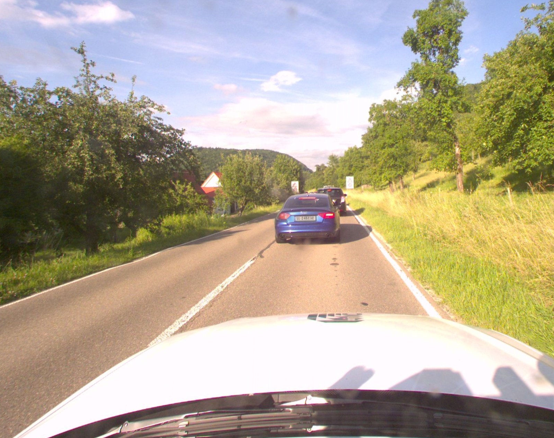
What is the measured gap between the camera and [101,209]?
45.2 ft

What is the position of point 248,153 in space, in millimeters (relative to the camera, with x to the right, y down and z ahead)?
(-2642, -6668, 34735)

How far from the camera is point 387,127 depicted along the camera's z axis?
27078 millimetres

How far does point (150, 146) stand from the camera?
50.4 ft

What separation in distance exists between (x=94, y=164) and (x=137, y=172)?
2808mm

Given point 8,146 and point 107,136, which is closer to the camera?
point 8,146

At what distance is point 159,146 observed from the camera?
1622cm

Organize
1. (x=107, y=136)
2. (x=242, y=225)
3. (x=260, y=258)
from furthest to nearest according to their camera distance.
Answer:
1. (x=242, y=225)
2. (x=107, y=136)
3. (x=260, y=258)

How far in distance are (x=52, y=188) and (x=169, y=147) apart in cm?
463

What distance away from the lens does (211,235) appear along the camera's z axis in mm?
13566

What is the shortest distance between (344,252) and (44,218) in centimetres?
987

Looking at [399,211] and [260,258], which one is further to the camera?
[399,211]

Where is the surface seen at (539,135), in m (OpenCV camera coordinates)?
(8.47, -2.60, 9.38)

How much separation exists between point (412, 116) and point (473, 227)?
30.6ft

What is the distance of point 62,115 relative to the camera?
12976mm

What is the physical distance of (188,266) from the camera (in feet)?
24.3

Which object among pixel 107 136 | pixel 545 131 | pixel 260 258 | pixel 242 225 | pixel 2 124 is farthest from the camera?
pixel 242 225

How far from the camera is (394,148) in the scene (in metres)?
25.9

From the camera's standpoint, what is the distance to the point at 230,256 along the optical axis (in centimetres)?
830

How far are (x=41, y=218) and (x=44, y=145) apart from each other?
3898 mm

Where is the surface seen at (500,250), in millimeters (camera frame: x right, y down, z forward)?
(3903, 557, 5374)

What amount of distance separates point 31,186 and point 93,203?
286 centimetres

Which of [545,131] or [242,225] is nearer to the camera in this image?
[545,131]
